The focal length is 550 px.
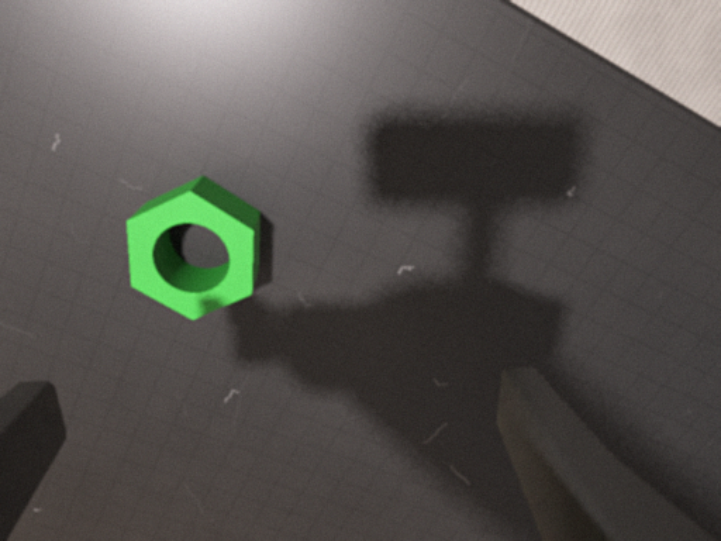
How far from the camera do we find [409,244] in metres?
0.20

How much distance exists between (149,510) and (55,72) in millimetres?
183

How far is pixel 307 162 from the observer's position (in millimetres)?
185

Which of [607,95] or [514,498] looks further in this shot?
[514,498]

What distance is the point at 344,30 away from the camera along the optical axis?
170 mm

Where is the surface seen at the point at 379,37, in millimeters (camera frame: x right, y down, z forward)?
(6, -72, 171)

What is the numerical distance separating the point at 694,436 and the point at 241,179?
0.732 feet

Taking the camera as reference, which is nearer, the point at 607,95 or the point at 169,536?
the point at 607,95

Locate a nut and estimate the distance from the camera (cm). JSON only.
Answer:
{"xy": [176, 272], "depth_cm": 18.7}

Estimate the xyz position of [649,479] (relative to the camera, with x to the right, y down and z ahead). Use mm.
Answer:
(133, 96, 253)

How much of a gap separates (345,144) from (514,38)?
0.06 metres

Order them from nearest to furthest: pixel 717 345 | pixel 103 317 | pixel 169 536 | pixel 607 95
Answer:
pixel 607 95 → pixel 103 317 → pixel 717 345 → pixel 169 536

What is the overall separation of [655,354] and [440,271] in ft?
0.33

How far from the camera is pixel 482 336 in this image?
0.22m

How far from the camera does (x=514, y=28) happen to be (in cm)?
17.2

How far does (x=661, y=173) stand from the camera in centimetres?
19.4

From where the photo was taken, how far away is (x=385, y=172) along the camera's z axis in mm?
188

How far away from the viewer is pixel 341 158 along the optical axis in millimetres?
186
